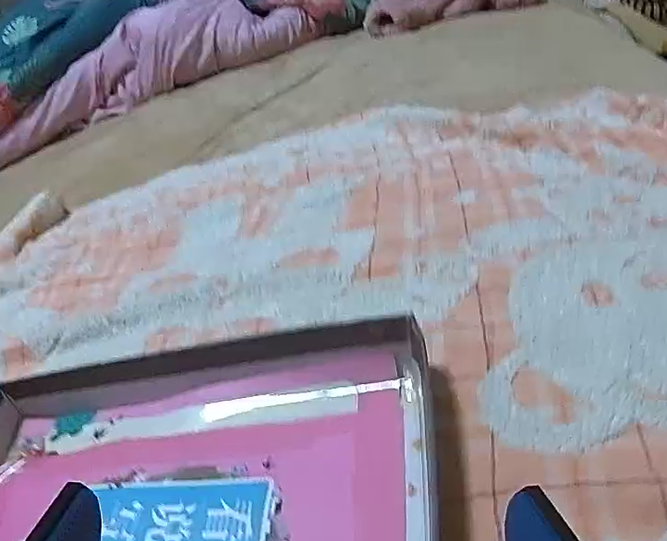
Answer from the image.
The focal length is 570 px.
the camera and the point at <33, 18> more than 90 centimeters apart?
yes

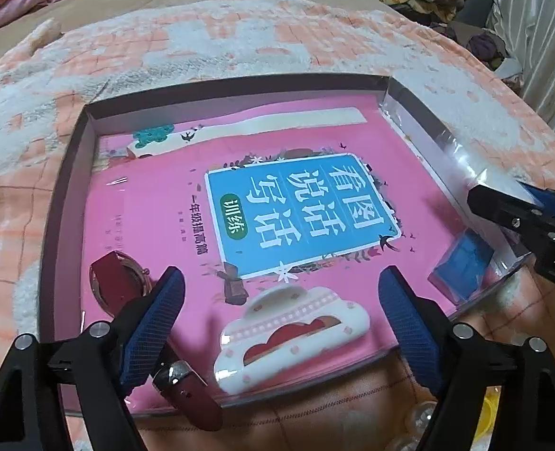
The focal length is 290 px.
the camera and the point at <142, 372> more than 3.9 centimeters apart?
yes

